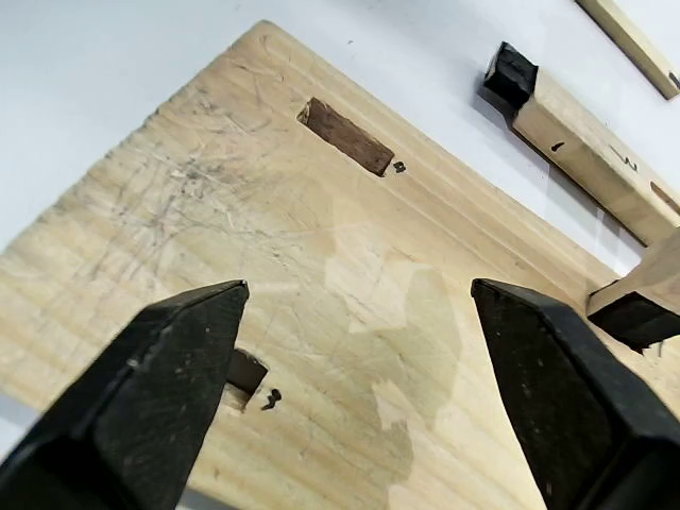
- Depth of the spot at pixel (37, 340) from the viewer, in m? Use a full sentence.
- The camera depth at the spot at pixel (37, 340) is 0.091 meters.
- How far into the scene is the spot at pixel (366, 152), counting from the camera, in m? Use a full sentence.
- From the viewpoint of this photo, the spot at pixel (366, 152) is 0.148 meters away.
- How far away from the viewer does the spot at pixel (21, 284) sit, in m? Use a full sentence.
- By my estimate, the spot at pixel (21, 284) is 0.093 meters from the camera.
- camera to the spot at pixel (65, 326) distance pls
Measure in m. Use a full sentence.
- By my estimate, the spot at pixel (65, 326) is 0.094 meters from the camera.
